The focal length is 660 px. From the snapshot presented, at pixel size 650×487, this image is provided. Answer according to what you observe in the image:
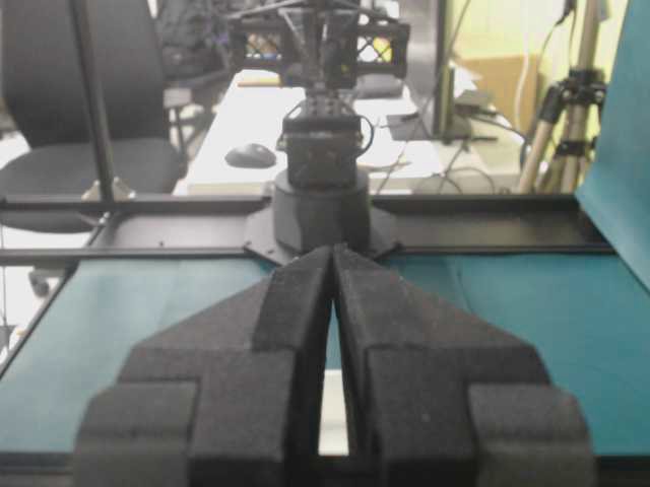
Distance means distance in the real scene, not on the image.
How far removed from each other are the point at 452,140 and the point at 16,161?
119.2 cm

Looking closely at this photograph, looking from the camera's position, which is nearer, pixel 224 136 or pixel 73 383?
pixel 73 383

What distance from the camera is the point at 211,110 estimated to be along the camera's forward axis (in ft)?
10.534

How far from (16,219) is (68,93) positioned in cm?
61.5

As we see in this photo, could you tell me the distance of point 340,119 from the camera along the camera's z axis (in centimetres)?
77.8

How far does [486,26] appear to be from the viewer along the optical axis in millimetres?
2211

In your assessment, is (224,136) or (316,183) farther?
(224,136)

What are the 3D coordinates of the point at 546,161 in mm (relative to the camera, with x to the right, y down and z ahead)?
(370, -149, 1083)

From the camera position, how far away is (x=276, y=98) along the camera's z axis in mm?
1621

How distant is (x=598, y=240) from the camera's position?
85.7 cm

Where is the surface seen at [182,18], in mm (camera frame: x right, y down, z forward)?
(-643, -1086, 3058)

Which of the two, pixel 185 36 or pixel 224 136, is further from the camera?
pixel 185 36

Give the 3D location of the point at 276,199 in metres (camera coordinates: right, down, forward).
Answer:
(-0.054, -0.066, 0.809)

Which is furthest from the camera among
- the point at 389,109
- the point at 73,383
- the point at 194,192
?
the point at 389,109

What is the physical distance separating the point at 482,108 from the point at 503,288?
2.497ft

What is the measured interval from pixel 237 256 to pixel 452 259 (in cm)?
26.7

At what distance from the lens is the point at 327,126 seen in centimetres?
78.1

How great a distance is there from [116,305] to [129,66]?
4.258 ft

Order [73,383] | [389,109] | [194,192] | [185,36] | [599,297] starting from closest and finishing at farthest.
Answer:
[73,383] → [599,297] → [194,192] → [389,109] → [185,36]

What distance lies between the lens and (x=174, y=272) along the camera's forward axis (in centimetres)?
79.1

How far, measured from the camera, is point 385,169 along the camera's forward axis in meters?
1.197

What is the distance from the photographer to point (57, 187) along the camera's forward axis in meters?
1.636

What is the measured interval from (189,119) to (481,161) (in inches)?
85.61
